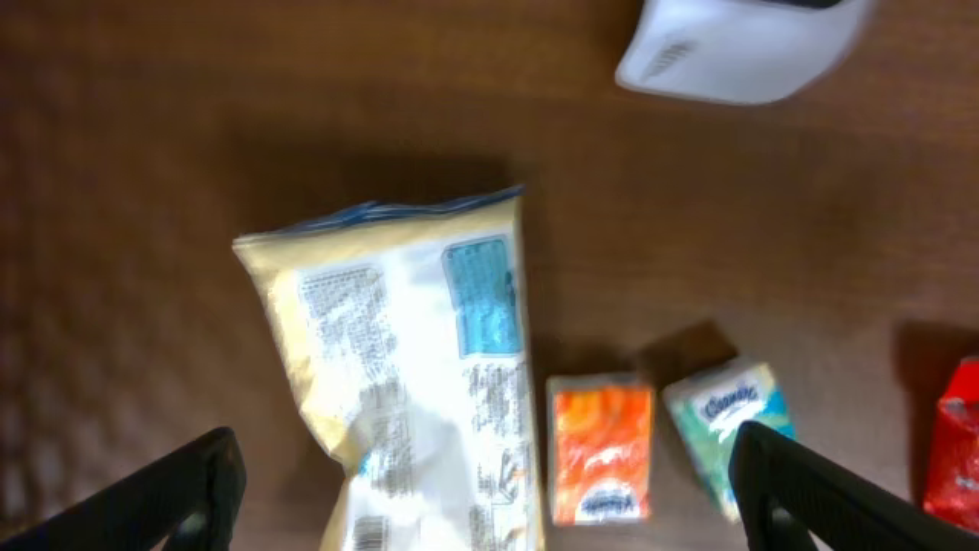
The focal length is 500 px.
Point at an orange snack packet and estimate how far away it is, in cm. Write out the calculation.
Location: (600, 404)
Opposite edges: (551, 451), (650, 448)
Size in the image = sqrt((650 - 551)^2 + (451 - 448)^2) = 99 px
Actual size: about 5.3 cm
Distance from the camera = focal length * actual size / size in the image = 500 * 5.3 / 99 = 26.8 cm
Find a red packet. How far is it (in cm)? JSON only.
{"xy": [953, 466], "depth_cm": 27.4}
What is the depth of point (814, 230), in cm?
27.9
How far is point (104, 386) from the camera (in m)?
0.280
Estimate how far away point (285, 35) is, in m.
0.265
